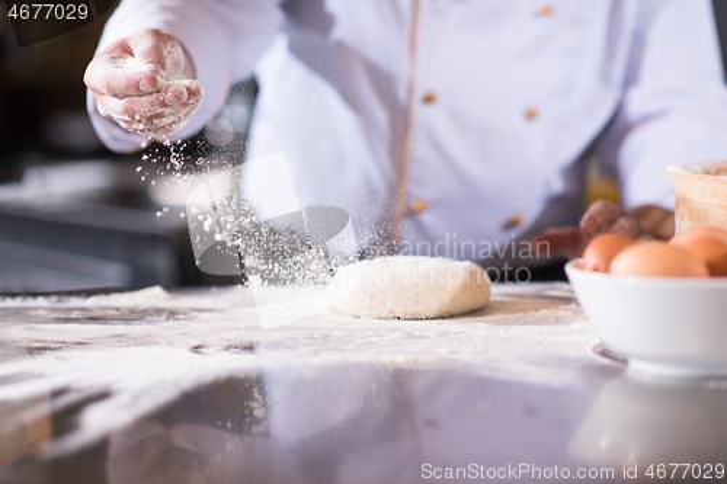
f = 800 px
> Let me check the distance from the brown egg located at x=657, y=262 to the spot at x=327, y=279. Reply in plain English.
The distance from the brown egg located at x=657, y=262 to the spot at x=327, y=279 is 340 mm.
> what is distance between the ball of pizza dough located at x=409, y=288 and the spot at x=371, y=7
Reply in plain English.
The direct distance between the ball of pizza dough located at x=409, y=288 and the spot at x=371, y=7 works out to 490 mm.
> What's the camera's distance to the brown egg located at x=657, y=262? Reply in plain English.
The brown egg located at x=657, y=262 has a depth from the camera of 506 mm.
> How far back from the lens is the ball of pizza dough located at x=409, y=288? Reply in plain English.
Relative to the camera, the ball of pizza dough located at x=409, y=288 sits at a depth of 706 mm.
> What distance is the spot at x=364, y=130 from the camera at? Reply in plain English.
The range from the camera to the spot at x=364, y=130 is 1050 mm.
> How far does the spot at x=371, y=7 lie from the point of view of this shot? Reply in plain English.
In this image, the depth of the spot at x=371, y=7 is roughly 1050 mm.
